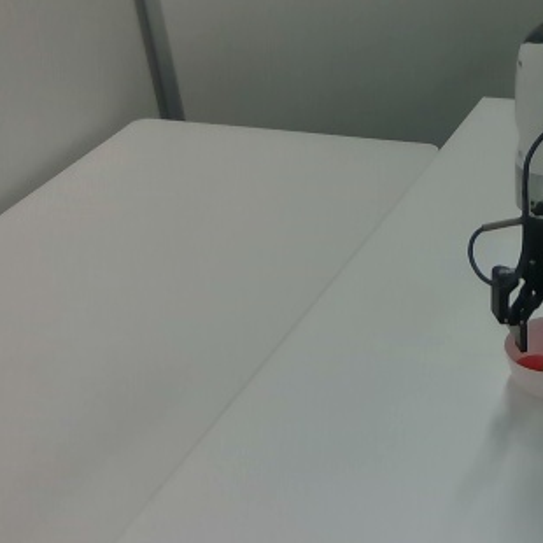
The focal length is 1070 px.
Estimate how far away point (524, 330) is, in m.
1.154
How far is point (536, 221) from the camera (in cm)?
107.2
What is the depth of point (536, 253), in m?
1.091
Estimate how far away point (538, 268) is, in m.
1.113
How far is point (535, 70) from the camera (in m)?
0.974
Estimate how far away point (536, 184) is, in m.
1.037
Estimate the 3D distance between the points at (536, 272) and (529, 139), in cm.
15.2
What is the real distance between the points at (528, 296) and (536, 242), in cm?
7.5
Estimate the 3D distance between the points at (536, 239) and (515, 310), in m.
0.097
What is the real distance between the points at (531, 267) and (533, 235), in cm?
4.0
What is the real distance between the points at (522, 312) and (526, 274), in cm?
4.5
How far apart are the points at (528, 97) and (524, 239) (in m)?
0.160
